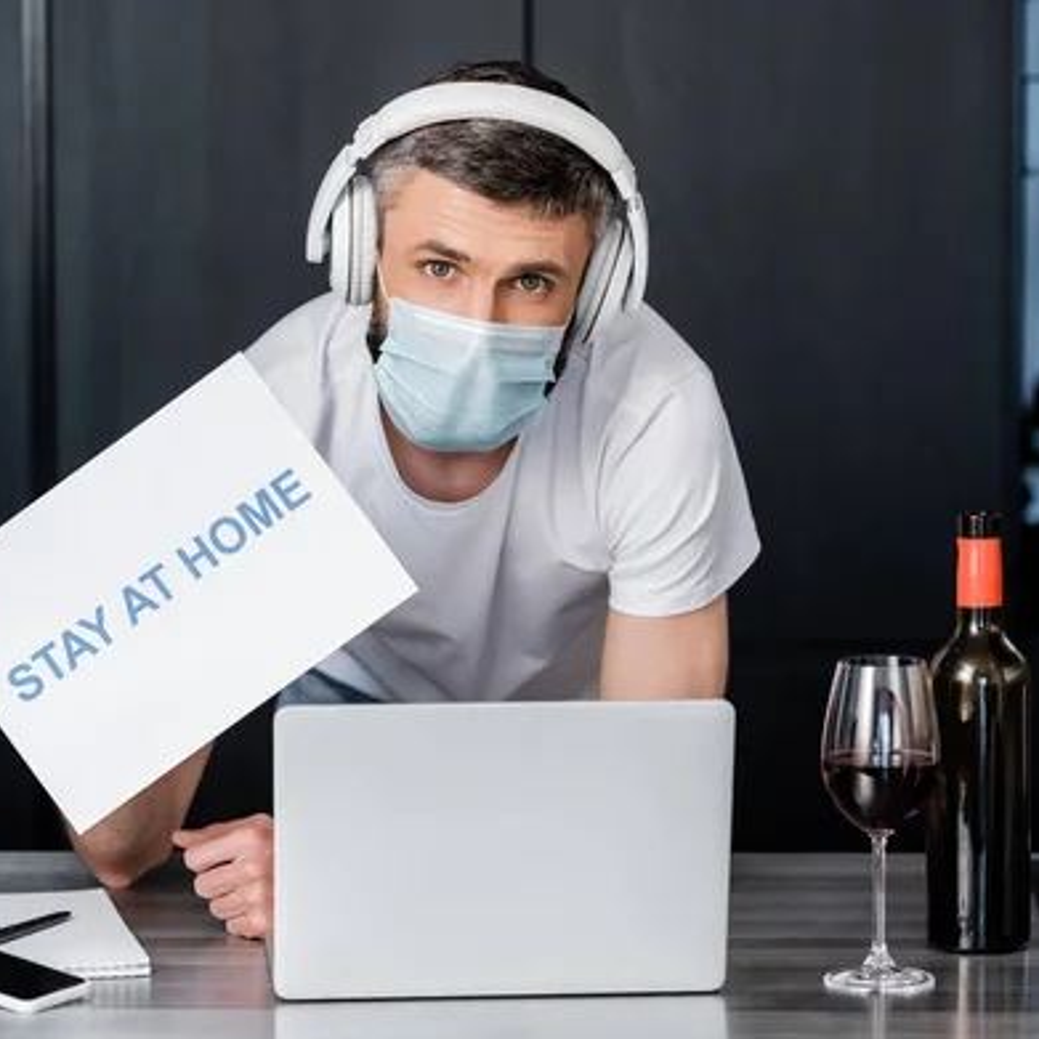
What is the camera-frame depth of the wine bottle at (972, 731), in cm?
255.5
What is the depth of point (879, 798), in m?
2.484
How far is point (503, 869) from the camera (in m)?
2.479
